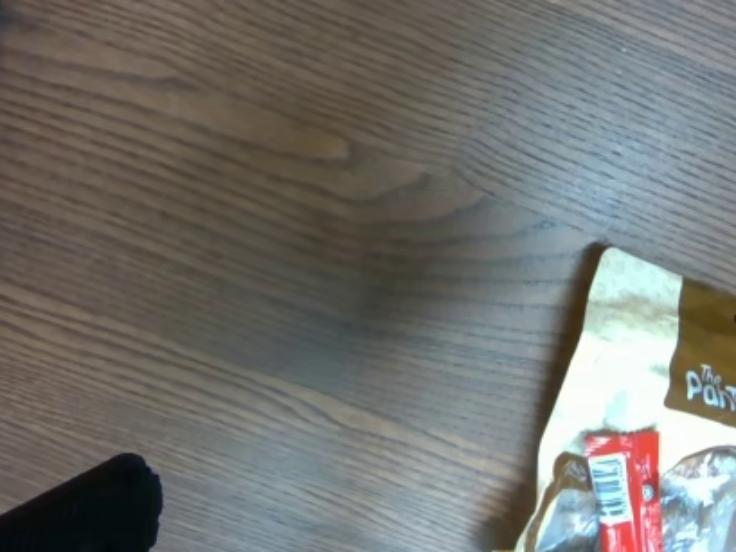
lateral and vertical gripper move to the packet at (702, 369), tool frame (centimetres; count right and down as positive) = 11, 8
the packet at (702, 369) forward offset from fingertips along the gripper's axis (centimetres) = 15
